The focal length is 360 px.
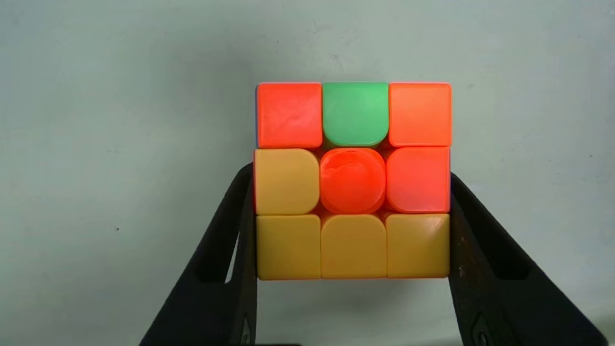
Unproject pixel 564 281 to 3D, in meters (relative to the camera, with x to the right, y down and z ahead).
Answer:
(0.105, 0.044, 0.140)

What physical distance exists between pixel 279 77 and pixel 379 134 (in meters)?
0.070

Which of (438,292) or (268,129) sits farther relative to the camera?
(438,292)

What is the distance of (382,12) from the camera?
15.6 cm

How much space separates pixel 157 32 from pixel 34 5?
0.071 metres

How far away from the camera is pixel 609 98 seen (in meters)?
0.139

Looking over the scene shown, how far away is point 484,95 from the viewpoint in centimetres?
14.8

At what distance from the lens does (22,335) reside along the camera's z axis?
18.5cm

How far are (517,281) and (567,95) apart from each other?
10.1 cm

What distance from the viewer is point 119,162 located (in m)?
0.177

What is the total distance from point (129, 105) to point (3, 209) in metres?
0.091

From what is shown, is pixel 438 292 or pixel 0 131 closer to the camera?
pixel 438 292

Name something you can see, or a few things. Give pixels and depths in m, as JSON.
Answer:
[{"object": "tray", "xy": [102, 150], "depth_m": 0.179}, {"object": "puzzle cube", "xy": [353, 180], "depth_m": 0.111}]

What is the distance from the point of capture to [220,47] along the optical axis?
0.169 meters

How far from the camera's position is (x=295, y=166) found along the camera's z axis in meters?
0.112

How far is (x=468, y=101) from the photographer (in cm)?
14.9

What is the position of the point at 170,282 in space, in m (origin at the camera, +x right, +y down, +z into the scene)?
(-0.066, 0.053, 0.171)

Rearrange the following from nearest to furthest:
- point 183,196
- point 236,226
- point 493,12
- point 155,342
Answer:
point 155,342 < point 236,226 < point 493,12 < point 183,196
